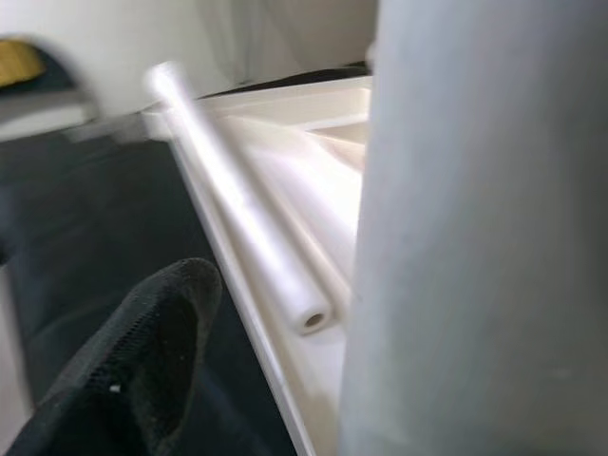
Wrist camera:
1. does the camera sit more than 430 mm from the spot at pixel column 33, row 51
yes
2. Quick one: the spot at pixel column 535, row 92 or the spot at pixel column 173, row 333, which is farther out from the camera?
the spot at pixel column 535, row 92
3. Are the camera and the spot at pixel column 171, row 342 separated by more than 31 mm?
yes
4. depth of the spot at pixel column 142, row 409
64 mm
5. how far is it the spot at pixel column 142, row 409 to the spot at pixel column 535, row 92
113 mm
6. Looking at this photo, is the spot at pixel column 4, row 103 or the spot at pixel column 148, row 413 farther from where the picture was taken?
the spot at pixel column 4, row 103
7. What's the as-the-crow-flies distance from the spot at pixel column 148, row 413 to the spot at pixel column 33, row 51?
974 mm
